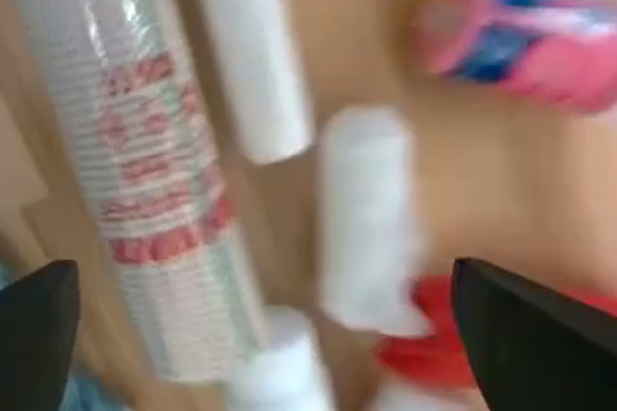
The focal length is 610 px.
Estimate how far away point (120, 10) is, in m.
0.168
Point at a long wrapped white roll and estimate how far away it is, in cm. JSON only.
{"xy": [126, 118], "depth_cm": 17.3}
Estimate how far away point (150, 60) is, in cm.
17.3
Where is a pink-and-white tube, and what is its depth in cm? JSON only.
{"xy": [546, 34], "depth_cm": 18.1}
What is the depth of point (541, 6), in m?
0.179
